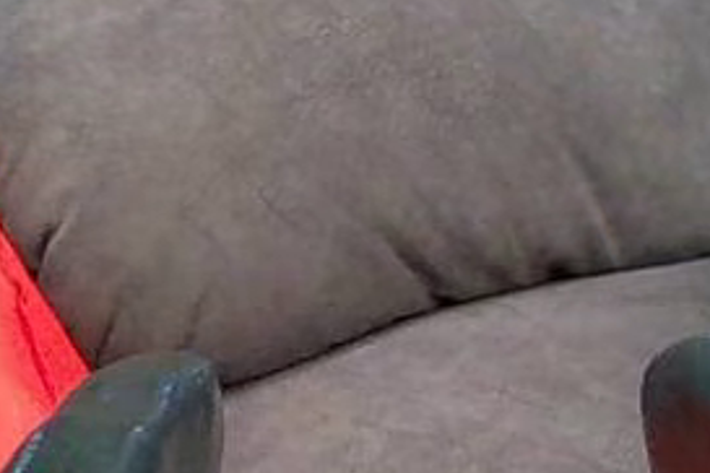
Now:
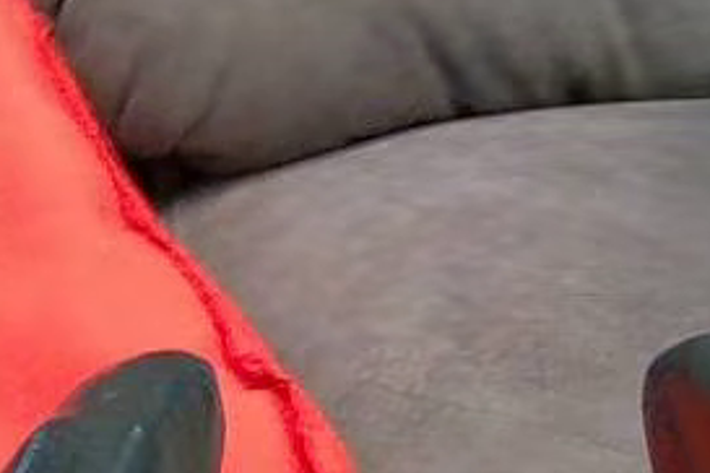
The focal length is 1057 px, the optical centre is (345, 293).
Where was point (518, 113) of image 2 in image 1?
[498, 299]
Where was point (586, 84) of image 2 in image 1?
[565, 263]
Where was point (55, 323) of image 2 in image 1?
out of view
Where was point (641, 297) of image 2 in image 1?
out of view
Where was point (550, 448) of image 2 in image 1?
out of view
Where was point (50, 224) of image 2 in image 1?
out of view
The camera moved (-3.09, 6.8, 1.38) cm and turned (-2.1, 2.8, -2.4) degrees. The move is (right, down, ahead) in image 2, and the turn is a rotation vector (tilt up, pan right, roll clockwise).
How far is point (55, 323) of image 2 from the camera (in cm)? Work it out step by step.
In image 1: out of view, so can't triangulate
Depth ≈ 25.2 cm
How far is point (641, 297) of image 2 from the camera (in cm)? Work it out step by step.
In image 1: out of view, so can't triangulate
Depth ≈ 32.7 cm
